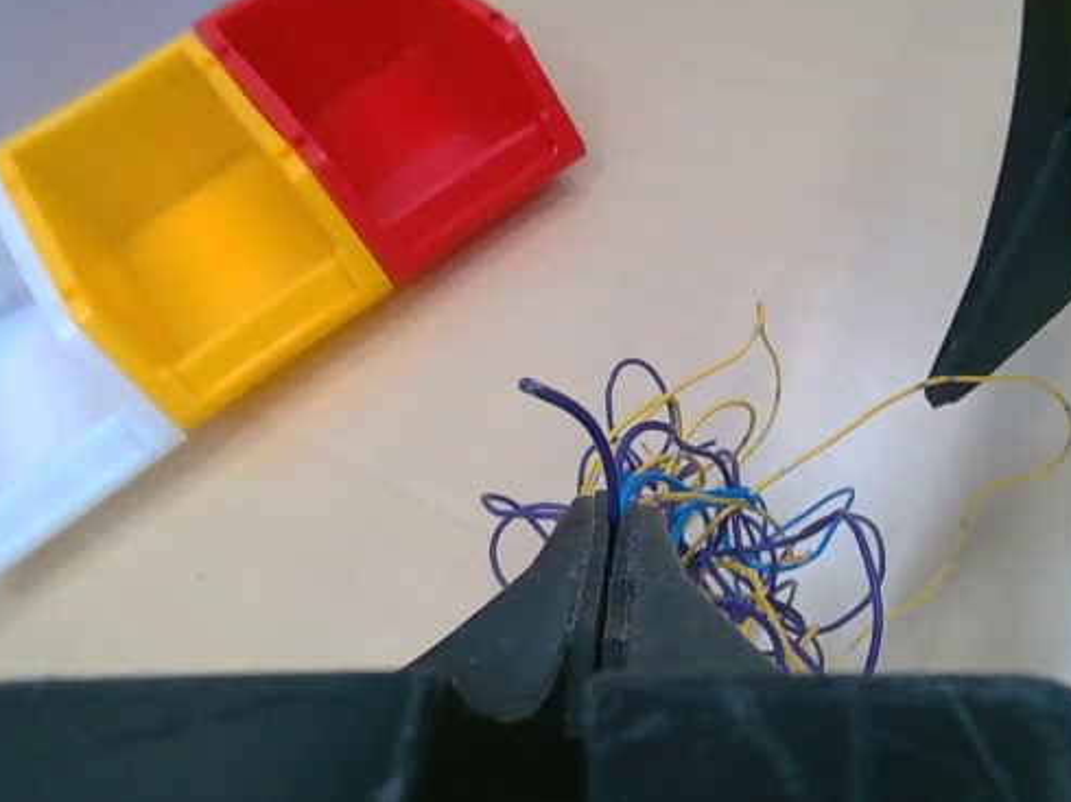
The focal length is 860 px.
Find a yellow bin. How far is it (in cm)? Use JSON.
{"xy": [195, 248], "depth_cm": 48.1}
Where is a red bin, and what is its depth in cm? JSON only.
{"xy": [414, 99], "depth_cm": 50.6}
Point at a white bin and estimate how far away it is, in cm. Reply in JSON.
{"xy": [60, 455], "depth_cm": 38.2}
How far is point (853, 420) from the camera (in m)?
0.387
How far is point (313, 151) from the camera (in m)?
0.394
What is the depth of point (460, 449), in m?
0.409
